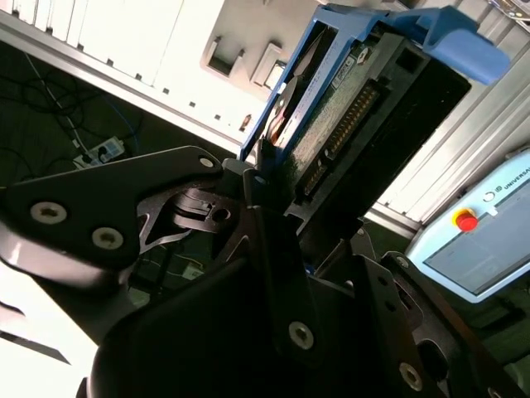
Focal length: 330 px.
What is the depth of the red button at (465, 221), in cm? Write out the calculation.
Physical size ≈ 3.0 cm
Opposite edges: (459, 228), (473, 214)
Size in the image = √((473 − 459)² + (228 − 214)²) = 20 px
Depth = focal length × physical size / size in the image = 330 × 3.0 / 20 = 49.5 cm
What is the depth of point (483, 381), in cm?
8.5
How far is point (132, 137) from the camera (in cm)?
137.5
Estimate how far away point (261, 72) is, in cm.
43.2
